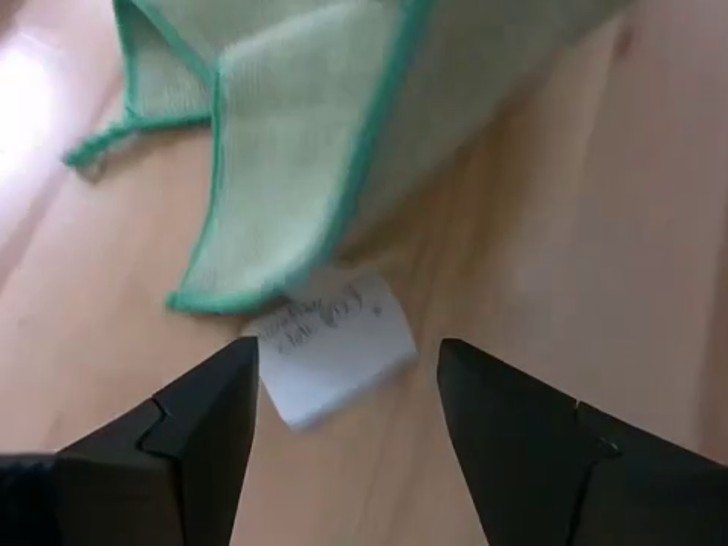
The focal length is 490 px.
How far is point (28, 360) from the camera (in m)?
0.168
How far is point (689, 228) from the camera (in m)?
0.156
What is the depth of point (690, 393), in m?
0.140
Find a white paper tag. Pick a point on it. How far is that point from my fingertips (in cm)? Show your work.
Where the fingertips would meet: at (358, 364), depth ≈ 11.0 cm
White paper tag: at (334, 340), depth ≈ 15.8 cm
Forward = object depth - fingertip depth = 15.8 - 11.0 = 4.8 cm
Right of the fingertips ≈ -0.3 cm
Down from the fingertips ≈ 0.1 cm
Total distance = √(forward² + right² + down²) = √(4.8² + (-0.3)² + 0.1²) = 4.8 cm
